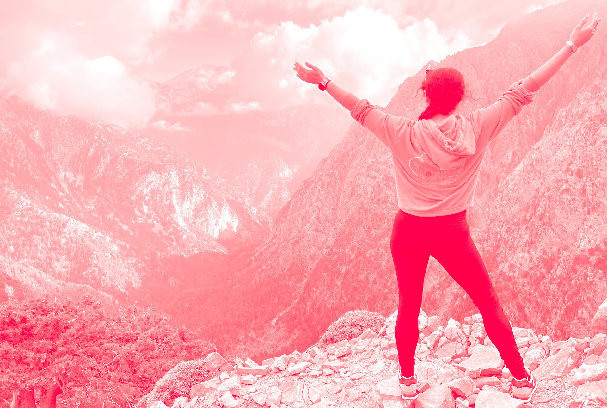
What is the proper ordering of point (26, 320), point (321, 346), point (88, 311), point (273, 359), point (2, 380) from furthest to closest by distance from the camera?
point (88, 311) → point (26, 320) → point (2, 380) → point (321, 346) → point (273, 359)

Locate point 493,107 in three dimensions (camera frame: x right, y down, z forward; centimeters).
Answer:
(197, -100, 347)

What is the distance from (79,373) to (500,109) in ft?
91.8

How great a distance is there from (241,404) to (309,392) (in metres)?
1.43

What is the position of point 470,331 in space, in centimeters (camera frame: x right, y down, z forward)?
(440, 336, 887)

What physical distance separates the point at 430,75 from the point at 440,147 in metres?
1.00

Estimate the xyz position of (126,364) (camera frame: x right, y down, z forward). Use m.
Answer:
(-12.86, 11.69, 24.42)

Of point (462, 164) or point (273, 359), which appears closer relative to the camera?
point (462, 164)

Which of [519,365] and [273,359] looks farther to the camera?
[273,359]

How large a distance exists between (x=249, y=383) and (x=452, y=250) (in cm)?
641

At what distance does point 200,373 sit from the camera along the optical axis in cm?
928

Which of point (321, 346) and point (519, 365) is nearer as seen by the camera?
point (519, 365)

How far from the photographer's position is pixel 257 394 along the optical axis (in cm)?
724

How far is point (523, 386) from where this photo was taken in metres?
4.49

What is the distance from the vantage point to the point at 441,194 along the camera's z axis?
3.52 m

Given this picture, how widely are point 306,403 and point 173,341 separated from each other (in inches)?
1152

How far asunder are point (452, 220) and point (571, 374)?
14.5ft

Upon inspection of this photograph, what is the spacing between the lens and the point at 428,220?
3.63 m

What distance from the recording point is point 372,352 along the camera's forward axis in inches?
363

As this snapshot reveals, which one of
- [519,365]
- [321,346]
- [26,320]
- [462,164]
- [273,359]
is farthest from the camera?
[26,320]

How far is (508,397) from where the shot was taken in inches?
185

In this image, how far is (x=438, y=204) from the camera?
3490mm

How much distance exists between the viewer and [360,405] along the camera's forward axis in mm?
6152
